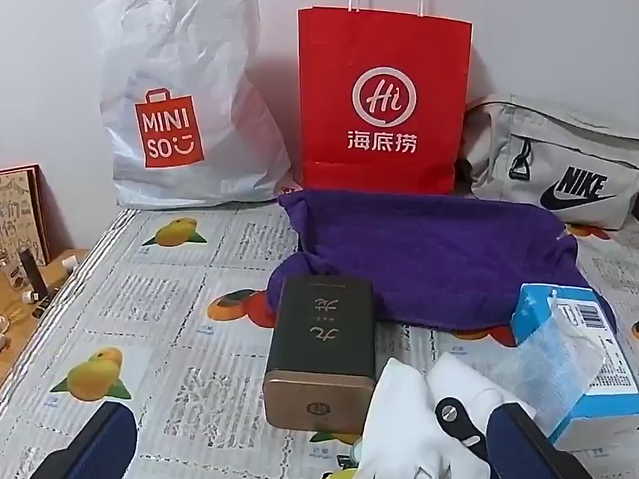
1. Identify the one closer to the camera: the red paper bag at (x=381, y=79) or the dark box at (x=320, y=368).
the dark box
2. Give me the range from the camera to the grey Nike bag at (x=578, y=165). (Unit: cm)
about 52.3 cm
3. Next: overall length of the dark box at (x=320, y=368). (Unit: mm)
about 132 mm
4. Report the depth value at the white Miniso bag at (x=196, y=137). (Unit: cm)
about 48.3 cm
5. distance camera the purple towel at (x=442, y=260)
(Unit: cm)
about 48.7 cm
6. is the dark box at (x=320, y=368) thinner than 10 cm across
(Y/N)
Y
